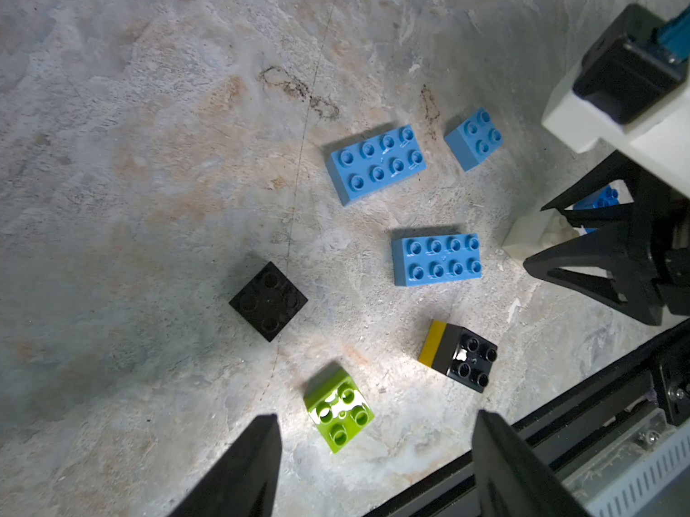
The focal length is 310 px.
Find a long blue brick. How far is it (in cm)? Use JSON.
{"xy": [382, 160], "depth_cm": 20.9}
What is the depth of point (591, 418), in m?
0.283
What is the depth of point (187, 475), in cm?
17.4
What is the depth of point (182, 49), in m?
0.189
